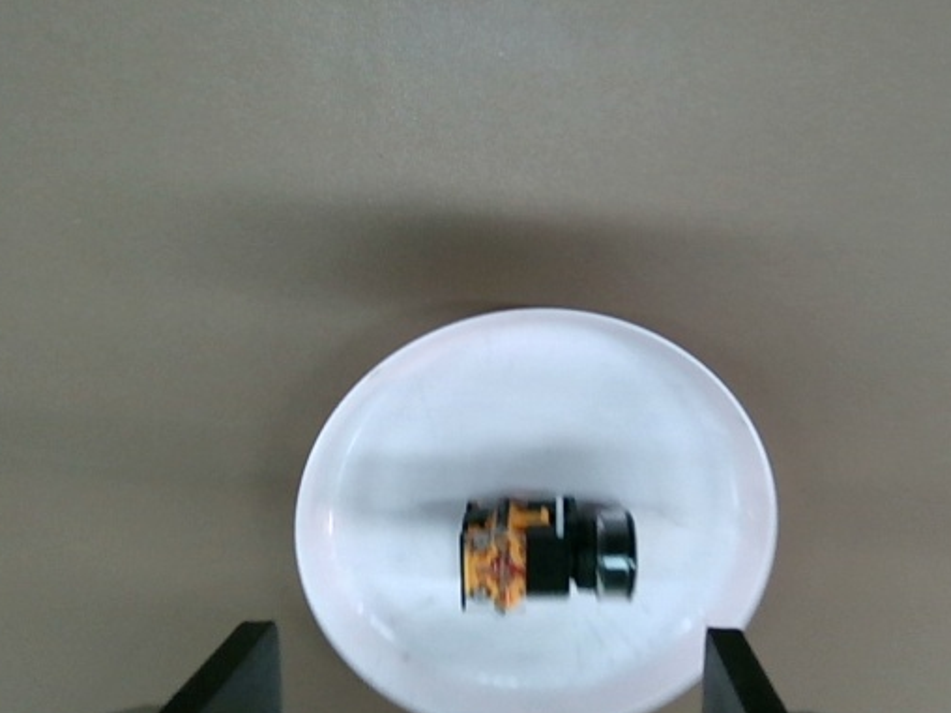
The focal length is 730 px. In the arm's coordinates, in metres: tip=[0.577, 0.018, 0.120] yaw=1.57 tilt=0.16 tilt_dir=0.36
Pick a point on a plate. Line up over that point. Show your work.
Plate: at (523, 405)
Spot straight below the gripper: (496, 448)
Error right in the picture ≈ 0.011 m
Error up in the picture ≈ 0.018 m
Picture right, in the arm's axes = (cos(yaw), sin(yaw)) = (cos(1.57), sin(1.57)) = (0.001, 1.000)
Picture up, in the arm's axes = (-sin(yaw), cos(yaw)) = (-1.000, 0.001)
Move = error right × picture right + error up × picture up = 0.011 × (0.001, 1.000) + 0.018 × (-1.000, 0.001) = (-0.018, 0.011) m
Target = tip + move = (0.577, 0.018) + (-0.018, 0.011) = (0.559, 0.029) m
Distance to move = √((-0.018)² + 0.011²) = 0.021 m
Lined up already (within 0.02 m)? 0.021 ≥ 0.02, so no
